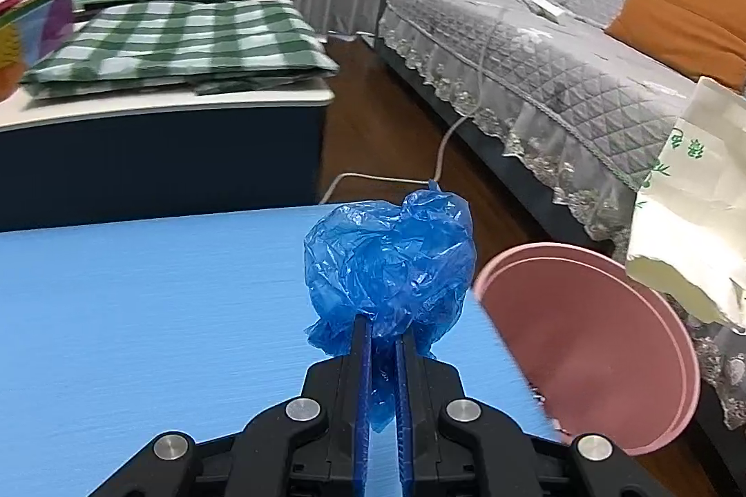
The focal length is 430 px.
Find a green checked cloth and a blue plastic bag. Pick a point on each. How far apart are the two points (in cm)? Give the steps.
Green checked cloth: at (232, 46), depth ≈ 33.4 cm
Blue plastic bag: at (393, 264), depth ≈ 11.7 cm
Gap in the image plane ≈ 21.4 cm
Depth gap = 33.4 − 11.7 = 21.7 cm
Distance = √(gap in the image plane² + depth gap²) = √(21.4² + 21.7²) = 30.5 cm
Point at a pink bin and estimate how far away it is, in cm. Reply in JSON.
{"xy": [604, 348], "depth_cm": 44.6}
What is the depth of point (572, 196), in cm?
73.5
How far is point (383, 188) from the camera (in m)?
0.97
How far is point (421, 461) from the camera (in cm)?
6.4
